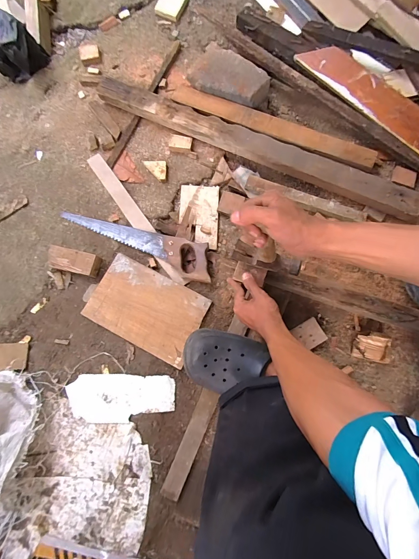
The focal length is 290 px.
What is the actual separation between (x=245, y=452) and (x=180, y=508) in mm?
436

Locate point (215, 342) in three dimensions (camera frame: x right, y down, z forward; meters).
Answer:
(0.014, 0.121, 0.573)

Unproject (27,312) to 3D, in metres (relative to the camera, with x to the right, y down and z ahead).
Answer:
(-0.435, 0.078, 0.739)

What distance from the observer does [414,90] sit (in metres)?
0.767

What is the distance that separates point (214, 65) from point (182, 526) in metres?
1.097

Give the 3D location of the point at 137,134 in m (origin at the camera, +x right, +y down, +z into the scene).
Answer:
(-0.198, -0.406, 0.820)

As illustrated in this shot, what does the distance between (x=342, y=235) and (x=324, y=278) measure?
0.285 metres

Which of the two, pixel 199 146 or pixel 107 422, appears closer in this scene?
pixel 107 422

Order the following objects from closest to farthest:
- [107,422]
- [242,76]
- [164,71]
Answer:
[107,422], [242,76], [164,71]

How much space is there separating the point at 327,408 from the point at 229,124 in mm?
708

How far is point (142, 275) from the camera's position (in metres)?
0.723

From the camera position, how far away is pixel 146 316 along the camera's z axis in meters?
0.706

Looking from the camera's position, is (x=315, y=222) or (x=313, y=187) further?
(x=313, y=187)

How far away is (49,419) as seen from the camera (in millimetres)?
671

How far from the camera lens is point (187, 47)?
2.909 feet

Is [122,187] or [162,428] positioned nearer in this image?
[162,428]

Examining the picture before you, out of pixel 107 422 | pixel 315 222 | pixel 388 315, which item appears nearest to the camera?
pixel 315 222

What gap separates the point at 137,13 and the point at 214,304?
0.960 meters

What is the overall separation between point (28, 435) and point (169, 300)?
0.388 metres

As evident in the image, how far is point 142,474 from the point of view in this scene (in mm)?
654

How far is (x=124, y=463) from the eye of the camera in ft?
2.147

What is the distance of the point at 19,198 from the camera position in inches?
31.62

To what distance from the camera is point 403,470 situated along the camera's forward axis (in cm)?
18.9
